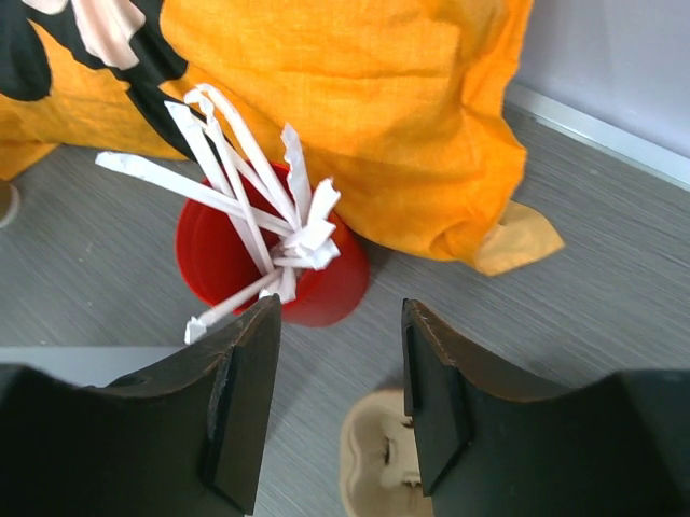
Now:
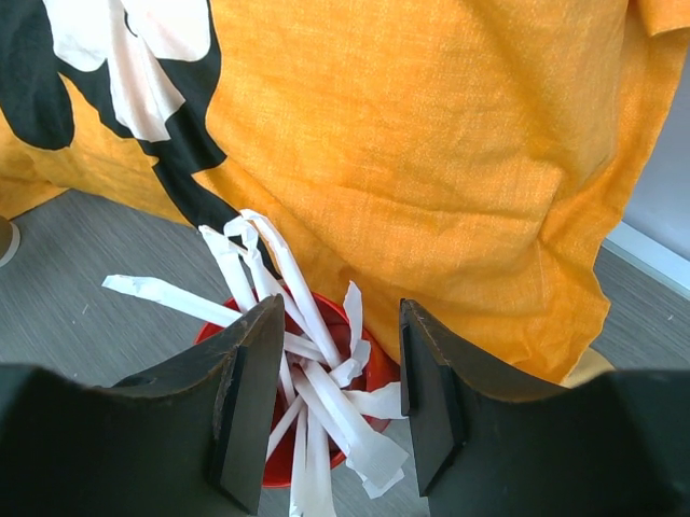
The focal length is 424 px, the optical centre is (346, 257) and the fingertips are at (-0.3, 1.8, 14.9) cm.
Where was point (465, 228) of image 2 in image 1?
[388, 92]
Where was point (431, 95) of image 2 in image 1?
out of view
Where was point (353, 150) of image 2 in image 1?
[285, 34]
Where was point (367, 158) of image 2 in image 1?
[297, 39]
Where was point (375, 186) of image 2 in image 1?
[309, 65]
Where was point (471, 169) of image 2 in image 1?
[382, 34]
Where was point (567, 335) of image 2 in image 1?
[498, 188]
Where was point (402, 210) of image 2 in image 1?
[335, 83]
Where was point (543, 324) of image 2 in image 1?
[480, 185]
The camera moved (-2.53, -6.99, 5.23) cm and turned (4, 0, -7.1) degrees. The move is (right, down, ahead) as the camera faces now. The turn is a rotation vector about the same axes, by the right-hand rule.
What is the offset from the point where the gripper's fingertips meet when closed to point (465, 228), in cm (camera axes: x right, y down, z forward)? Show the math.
In image 1: (388, 92)
Lens distortion: small
Corrected for the turn = (388, 92) rotated by (-4, 0, 7.1) degrees = (405, 131)
Disparity in y = 131 − 228 = -97 px
Pixels from centre = 131 − 257 = -126 px
Depth = (focal length × move down − pixels from centre × move ahead) ÷ disparity = (424 × (-6.99) − (-126) × 5.23) ÷ (-97) = (-2963.76 − (-658.98)) ÷ (-97) = -2304.78 ÷ (-97) = 23.8 cm
Right of the camera = (x − centre x) × depth ÷ focal length = (465 − 346) × 23.8 ÷ 424 = 6.7 cm
Down from the camera = (y − centre y) × depth ÷ focal length = (228 − 257) × 23.8 ÷ 424 = -1.6 cm
Offset = (right, down, depth) − fingertips = (6.7, -1.6, 23.8) − (-0.3, 1.8, 14.9) = (7.0, -3.4, 8.9) cm
Between the fingers? no
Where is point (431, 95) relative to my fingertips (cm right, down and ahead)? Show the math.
In image 1: out of view, so can't triangulate
Depth by eye ≈ 19.0 cm
Right of the camera = (x − centre x) × depth ÷ focal length = (431 − 346) × 19.0 ÷ 424 = 3.8 cm
Down from the camera = (y − centre y) × depth ÷ focal length = (95 − 257) × 19.0 ÷ 424 = -7.3 cm
Offset = (right, down, depth) − fingertips = (3.8, -7.3, 19.0) − (-0.3, 1.8, 14.9) = (4.1, -9.1, 4.1) cm
Between the fingers? no
